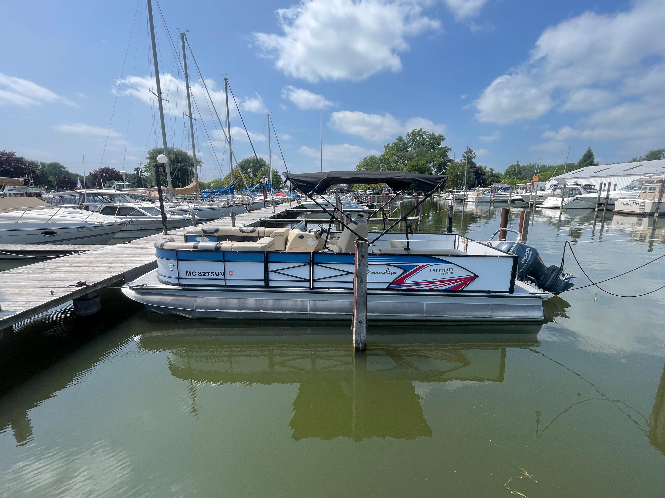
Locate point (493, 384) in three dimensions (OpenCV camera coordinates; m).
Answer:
(2.40, 2.03, 4.59)

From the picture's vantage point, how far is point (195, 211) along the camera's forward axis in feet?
60.8

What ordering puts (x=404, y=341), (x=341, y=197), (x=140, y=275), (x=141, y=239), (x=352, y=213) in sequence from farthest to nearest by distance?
(x=341, y=197)
(x=352, y=213)
(x=141, y=239)
(x=140, y=275)
(x=404, y=341)

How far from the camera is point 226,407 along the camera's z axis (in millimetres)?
4113

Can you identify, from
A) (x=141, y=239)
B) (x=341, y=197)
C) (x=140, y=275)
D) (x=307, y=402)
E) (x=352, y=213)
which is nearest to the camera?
(x=307, y=402)

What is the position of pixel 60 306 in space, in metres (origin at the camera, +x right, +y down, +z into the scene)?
(-6.28, 1.32, 7.11)

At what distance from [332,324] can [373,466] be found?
3206 millimetres

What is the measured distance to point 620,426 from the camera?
3.75 m

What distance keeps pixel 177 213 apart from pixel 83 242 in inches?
229

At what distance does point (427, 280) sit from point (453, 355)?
1.39 metres

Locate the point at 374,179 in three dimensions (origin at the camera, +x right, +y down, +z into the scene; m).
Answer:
(0.80, -1.31, 5.84)

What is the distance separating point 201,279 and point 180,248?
74 centimetres

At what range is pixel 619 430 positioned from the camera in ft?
12.1

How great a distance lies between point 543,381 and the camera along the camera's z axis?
183 inches

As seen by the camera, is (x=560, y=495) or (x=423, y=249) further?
(x=423, y=249)

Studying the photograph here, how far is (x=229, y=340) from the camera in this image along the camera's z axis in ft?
19.2

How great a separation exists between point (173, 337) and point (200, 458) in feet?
10.7

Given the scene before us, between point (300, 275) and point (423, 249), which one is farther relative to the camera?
point (423, 249)

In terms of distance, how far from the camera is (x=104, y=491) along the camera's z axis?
2943 mm

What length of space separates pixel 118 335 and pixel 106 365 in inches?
43.2

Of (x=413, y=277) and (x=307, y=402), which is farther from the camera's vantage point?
(x=413, y=277)

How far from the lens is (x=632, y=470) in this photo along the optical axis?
10.4ft

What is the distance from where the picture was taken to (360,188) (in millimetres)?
73125
